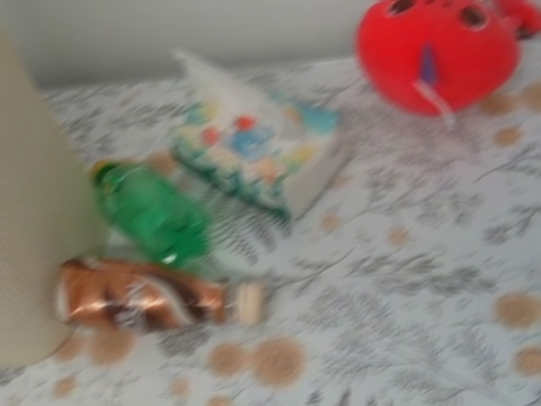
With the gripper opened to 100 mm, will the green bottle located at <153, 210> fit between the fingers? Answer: Yes.
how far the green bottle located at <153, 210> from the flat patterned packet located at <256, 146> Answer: 102 mm.
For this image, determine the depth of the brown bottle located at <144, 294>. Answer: 433 mm.
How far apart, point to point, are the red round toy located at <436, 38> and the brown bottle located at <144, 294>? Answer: 298 mm.
